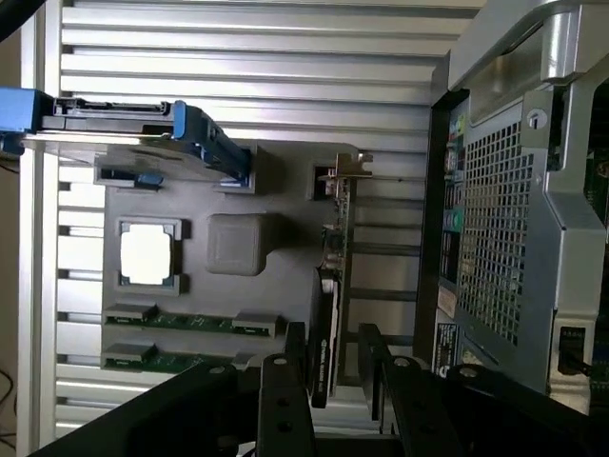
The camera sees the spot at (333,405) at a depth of thirty-three centimetres.
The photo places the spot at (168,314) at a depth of thirty-three centimetres.
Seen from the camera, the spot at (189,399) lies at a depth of nine centimetres.
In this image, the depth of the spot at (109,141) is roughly seventeen centimetres.
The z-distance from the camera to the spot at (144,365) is thirty-one centimetres.
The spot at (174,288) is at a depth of thirty-two centimetres.
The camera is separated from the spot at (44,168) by thirty-four centimetres.
